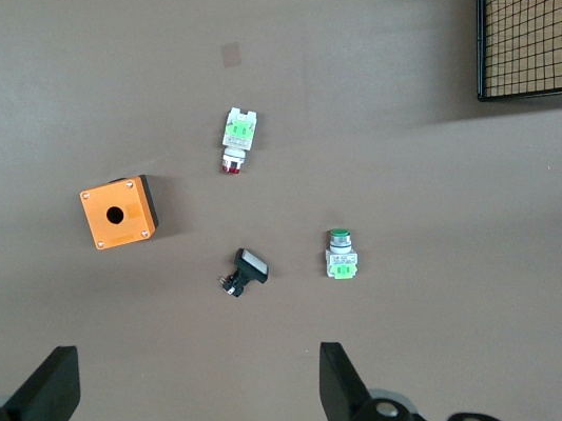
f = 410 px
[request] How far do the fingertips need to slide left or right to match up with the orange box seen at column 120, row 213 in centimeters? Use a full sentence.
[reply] The sideways correction needed to align the end effector with the orange box seen at column 120, row 213 is 12.6 cm left.
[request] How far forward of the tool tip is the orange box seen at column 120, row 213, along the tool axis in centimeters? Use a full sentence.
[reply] Depth-wise, along the approach, the orange box seen at column 120, row 213 lies in front of the fingers by 35.5 cm.
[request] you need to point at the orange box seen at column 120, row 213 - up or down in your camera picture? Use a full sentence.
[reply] Pointing the TCP at the orange box seen at column 120, row 213 means moving it in the image up.
